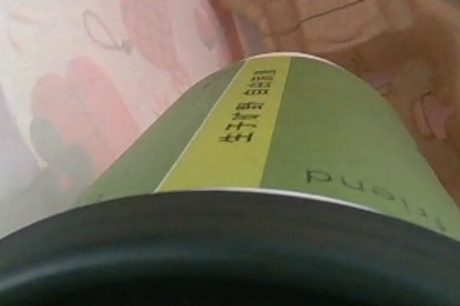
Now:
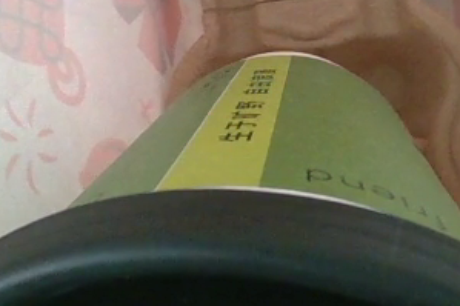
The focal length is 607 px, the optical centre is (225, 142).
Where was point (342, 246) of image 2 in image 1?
on the gripper
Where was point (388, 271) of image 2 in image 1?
on the gripper
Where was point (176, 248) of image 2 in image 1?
on the gripper
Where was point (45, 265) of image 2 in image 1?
on the gripper
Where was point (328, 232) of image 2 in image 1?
on the gripper
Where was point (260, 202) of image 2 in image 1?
on the gripper
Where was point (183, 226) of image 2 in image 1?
on the gripper
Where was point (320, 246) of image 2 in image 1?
on the gripper
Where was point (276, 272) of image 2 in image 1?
on the gripper
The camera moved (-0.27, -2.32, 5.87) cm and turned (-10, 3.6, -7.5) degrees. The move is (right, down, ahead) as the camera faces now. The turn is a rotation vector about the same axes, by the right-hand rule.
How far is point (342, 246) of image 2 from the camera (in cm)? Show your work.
Match in image 1: it moves with the camera, so can't triangulate
Estimated depth ≈ 5.6 cm
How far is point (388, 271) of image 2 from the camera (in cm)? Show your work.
Match in image 1: it moves with the camera, so can't triangulate
Estimated depth ≈ 5.5 cm
